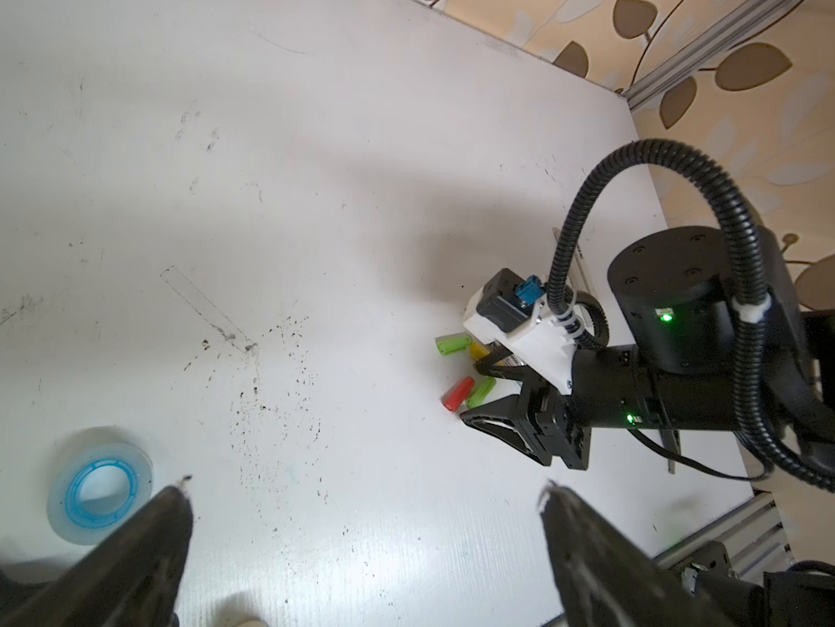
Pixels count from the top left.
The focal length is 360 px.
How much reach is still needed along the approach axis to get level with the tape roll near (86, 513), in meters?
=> 0.081 meters
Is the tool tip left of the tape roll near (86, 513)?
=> no
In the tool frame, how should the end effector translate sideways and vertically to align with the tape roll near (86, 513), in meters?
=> 0.167 meters left, 0.114 meters down
